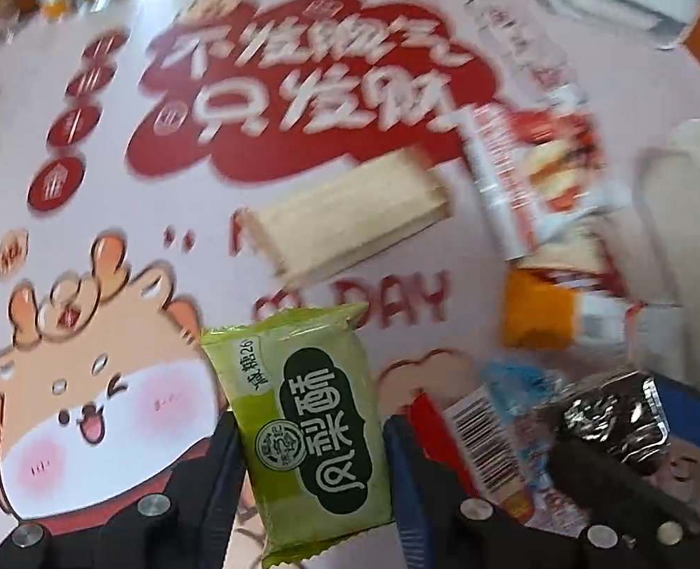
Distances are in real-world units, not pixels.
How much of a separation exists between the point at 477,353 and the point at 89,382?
0.720 feet

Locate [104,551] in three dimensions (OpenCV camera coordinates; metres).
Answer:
(-0.042, 0.046, 0.055)

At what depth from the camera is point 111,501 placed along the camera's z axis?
0.18m

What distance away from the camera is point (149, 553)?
0.06 metres

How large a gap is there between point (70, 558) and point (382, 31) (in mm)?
429

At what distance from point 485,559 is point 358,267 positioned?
0.639ft

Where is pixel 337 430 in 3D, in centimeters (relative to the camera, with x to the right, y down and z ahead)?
(-0.3, 3.7, 10.4)

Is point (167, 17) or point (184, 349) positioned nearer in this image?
point (184, 349)

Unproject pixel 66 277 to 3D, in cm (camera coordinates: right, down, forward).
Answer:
(-18.1, -0.8, 23.4)

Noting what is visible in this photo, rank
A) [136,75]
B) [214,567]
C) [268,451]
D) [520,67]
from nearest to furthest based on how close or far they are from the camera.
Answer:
[214,567]
[268,451]
[136,75]
[520,67]

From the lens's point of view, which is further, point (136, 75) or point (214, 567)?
point (136, 75)

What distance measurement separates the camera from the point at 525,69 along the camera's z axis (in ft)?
1.15

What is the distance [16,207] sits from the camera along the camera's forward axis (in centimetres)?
25.6

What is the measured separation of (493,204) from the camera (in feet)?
0.76

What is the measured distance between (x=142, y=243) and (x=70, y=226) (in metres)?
0.06

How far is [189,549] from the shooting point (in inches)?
2.53

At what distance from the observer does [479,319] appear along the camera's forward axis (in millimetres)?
238

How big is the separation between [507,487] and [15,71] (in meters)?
0.60

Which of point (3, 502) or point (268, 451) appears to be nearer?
point (268, 451)

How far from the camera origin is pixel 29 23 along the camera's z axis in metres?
0.39

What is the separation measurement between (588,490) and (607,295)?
198mm

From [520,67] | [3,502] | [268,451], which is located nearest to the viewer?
[268,451]

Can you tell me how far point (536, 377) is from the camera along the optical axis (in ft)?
0.69
